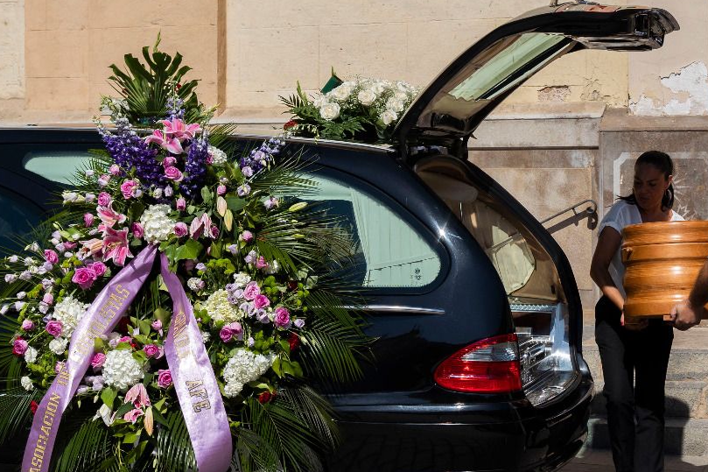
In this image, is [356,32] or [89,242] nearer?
[89,242]

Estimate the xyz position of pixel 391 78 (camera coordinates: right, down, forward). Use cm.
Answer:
(30, -126, 1105)

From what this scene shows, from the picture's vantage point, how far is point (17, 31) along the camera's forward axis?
1200 centimetres

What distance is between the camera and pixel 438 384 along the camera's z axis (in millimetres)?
5344

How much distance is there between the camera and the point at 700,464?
747 cm

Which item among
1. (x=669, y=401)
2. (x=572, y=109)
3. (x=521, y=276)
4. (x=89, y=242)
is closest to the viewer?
(x=89, y=242)

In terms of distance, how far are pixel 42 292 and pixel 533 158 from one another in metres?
5.60

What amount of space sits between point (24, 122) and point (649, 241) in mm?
7099

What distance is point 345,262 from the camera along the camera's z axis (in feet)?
18.0

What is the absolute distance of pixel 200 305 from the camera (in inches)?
210

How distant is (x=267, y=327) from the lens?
5.36 m

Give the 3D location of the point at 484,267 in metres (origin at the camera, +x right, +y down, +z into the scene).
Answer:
(0.51, 0.12, 5.39)

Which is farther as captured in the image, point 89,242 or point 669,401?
point 669,401

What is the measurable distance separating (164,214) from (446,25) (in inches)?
235

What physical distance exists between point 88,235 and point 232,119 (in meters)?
5.97

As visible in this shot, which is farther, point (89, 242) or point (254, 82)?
point (254, 82)

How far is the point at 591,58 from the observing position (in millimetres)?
10525

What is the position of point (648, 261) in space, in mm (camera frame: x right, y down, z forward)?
(1248, 111, 5844)

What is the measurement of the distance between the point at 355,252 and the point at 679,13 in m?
5.50

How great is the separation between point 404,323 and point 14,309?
156 centimetres

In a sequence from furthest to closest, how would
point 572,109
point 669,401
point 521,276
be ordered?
1. point 572,109
2. point 669,401
3. point 521,276

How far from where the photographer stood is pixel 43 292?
5498 mm

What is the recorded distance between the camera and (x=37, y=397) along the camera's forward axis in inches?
216
